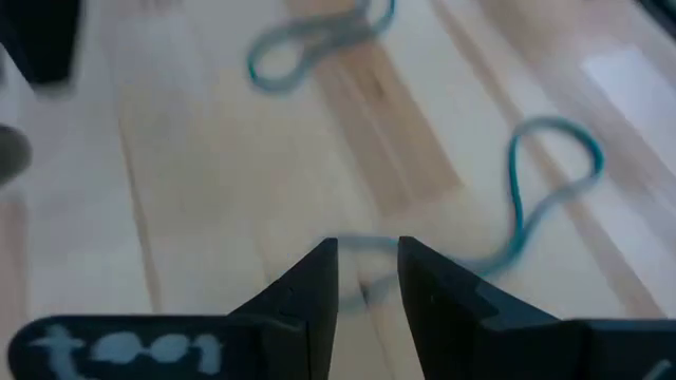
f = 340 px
[INFO] depth order pixel (271, 96) vs pixel (505, 223) - farther: Pixel (271, 96)
[INFO] line length pixel (429, 299) to pixel (114, 177): 14.2 cm
[INFO] pixel (373, 163) observed depth: 14.9 cm
